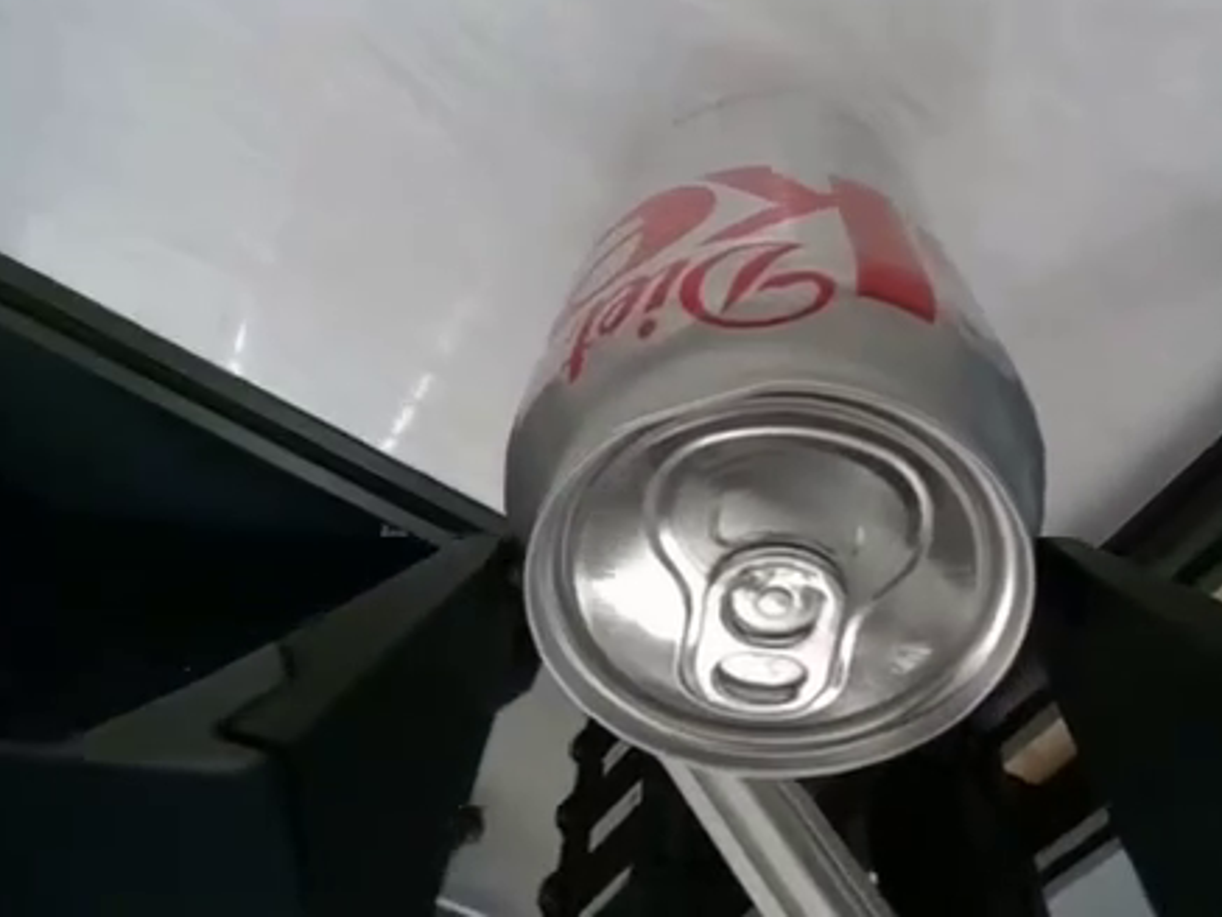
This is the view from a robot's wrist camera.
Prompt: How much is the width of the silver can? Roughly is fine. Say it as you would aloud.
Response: six centimetres

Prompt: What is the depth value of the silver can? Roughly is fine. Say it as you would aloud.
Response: nine centimetres

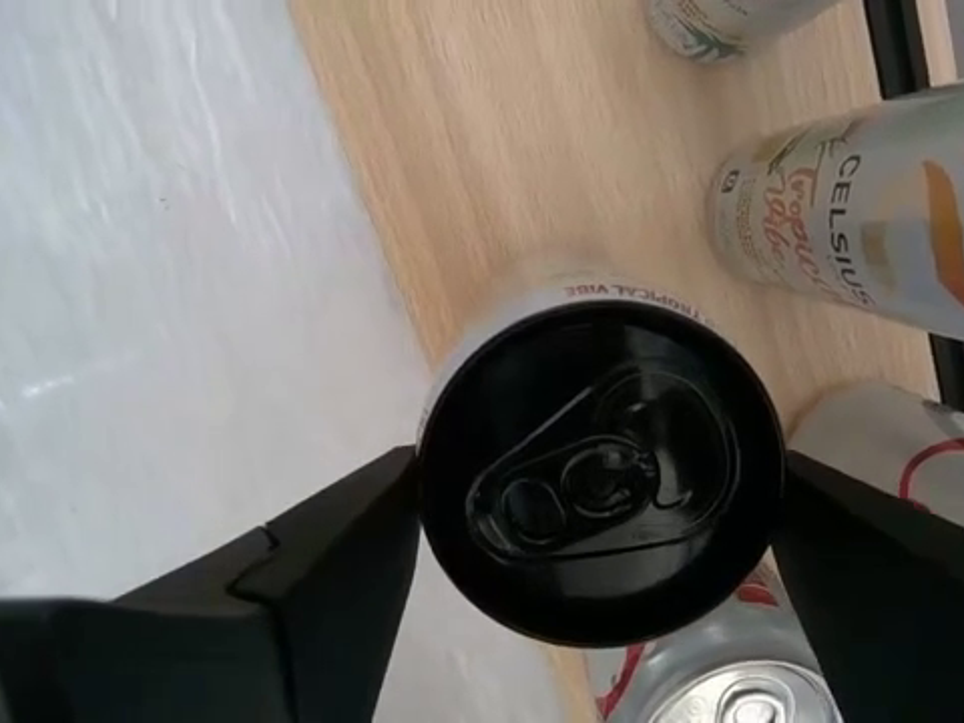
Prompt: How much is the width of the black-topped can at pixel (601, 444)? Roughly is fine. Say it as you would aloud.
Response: six centimetres

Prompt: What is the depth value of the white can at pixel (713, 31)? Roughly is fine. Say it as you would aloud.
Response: twenty centimetres

